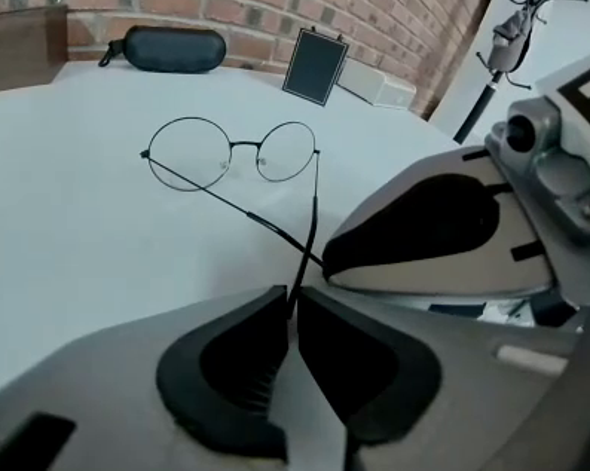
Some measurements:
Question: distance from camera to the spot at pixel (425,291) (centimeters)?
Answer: It's about 8.9 cm away.

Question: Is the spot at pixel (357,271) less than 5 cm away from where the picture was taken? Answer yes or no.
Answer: no

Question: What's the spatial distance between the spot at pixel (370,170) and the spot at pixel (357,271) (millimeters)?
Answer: They're about 189 mm apart.

